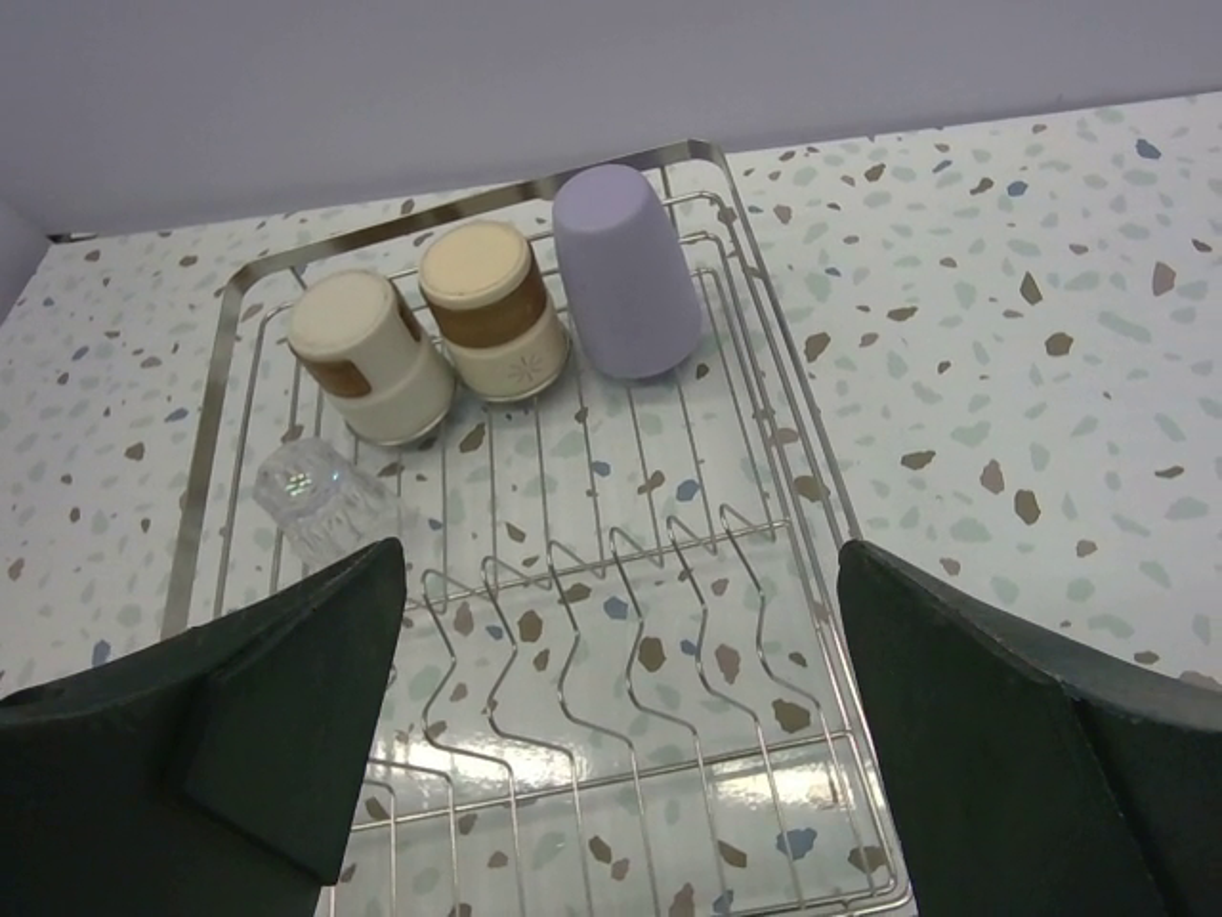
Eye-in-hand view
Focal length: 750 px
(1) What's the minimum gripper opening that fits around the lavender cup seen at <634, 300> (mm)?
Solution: It's about 68mm across.
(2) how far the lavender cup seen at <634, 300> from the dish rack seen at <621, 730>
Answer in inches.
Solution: 9in
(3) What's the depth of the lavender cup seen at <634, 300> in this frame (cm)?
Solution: 41cm or so.
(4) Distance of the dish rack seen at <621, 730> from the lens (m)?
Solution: It's roughly 0.38m from the lens.
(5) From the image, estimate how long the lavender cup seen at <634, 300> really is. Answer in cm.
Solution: Around 12cm, longest side.
